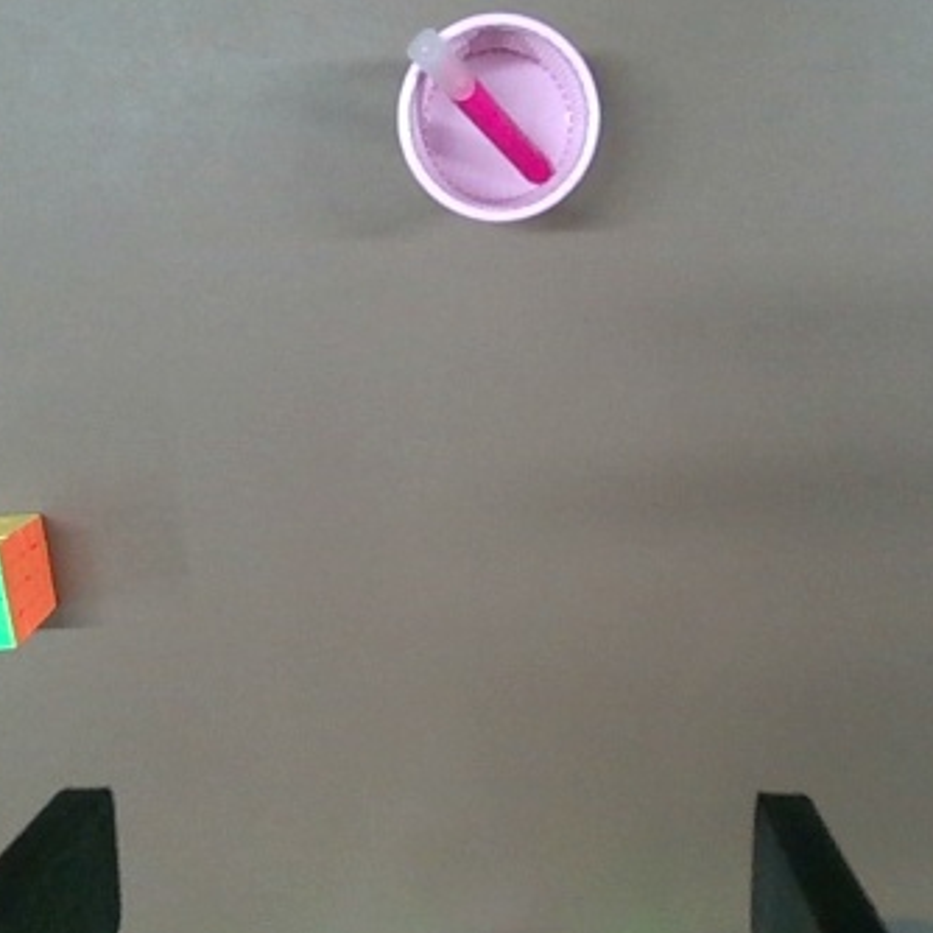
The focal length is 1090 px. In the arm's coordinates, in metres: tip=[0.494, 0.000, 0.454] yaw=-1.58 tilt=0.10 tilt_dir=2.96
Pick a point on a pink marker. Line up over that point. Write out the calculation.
Pink marker: at (428, 48)
Where the gripper would land: (498, 410)
Gap right in the picture ≈ -0.025 m
Gap up in the picture ≈ 0.175 m
Picture right, in the arm's axes = (cos(yaw), sin(yaw)) = (cos(-1.58), sin(-1.58)) = (-0.009, -1.000)
Picture up, in the arm's axes = (-sin(yaw), cos(yaw)) = (1.000, -0.009)
Move = gap right · picture right + gap up · picture up = -0.025 · (-0.009, -1.000) + 0.175 · (1.000, -0.009) = (0.175, 0.023) m
Target = tip + move = (0.494, 0.000) + (0.175, 0.023) = (0.669, 0.023) m
Length of the move = √(0.175² + 0.023²) = 0.177 m
Lined up already (within 0.02 m)? 0.177 ≥ 0.02, so no
